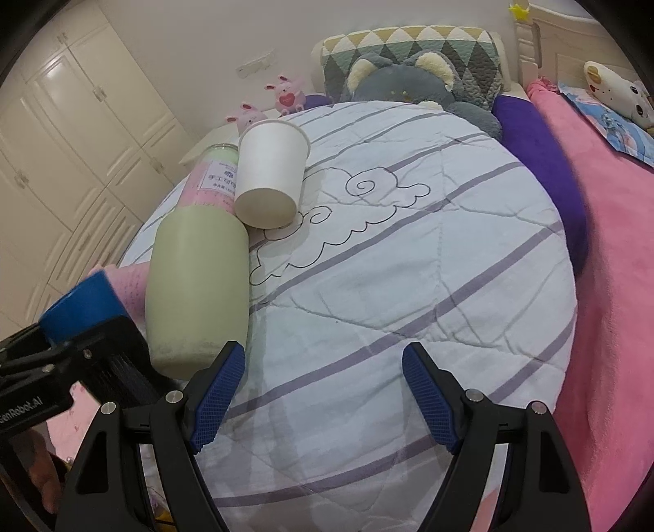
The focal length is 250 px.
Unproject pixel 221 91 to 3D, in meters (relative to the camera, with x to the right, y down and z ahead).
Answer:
(-0.631, -1.180, 1.158)

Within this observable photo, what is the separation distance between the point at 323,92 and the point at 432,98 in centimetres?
46.8

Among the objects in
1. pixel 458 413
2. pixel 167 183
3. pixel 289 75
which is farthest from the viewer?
pixel 167 183

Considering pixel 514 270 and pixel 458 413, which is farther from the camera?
pixel 514 270

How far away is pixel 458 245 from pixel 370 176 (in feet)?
0.342

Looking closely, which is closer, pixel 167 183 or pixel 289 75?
pixel 289 75

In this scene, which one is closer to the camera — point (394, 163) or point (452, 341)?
point (452, 341)

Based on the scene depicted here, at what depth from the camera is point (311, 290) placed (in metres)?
0.165

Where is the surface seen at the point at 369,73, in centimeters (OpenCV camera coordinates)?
(15.3, -66.9, 60.1)

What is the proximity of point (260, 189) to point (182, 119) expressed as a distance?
6.731ft

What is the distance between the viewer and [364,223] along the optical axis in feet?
0.591

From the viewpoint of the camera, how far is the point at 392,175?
0.650 feet

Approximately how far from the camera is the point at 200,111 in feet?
4.423

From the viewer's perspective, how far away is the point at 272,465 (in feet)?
0.365

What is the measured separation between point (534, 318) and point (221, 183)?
0.249m

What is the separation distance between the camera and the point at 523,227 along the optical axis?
0.130 meters

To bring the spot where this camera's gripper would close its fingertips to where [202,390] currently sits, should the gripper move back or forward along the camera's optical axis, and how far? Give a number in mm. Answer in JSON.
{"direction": "back", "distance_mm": 54}

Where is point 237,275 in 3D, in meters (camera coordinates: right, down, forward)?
(-0.053, -0.003, 0.151)

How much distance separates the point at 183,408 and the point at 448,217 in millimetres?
183

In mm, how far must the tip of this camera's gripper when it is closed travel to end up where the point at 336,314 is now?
27

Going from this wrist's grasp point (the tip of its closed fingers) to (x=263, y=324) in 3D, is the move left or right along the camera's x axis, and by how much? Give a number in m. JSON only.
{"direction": "left", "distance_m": 0.040}

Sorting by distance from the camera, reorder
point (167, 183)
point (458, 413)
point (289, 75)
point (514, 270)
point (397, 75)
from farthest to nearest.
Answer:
point (167, 183) > point (289, 75) > point (397, 75) > point (514, 270) > point (458, 413)

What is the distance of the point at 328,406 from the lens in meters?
0.121

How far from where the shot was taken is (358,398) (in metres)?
0.119

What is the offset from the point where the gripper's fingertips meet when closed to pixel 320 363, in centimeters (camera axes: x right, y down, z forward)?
(-0.2, 1.0, 0.7)

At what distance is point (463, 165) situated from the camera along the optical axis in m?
0.176

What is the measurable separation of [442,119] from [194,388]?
0.327 m
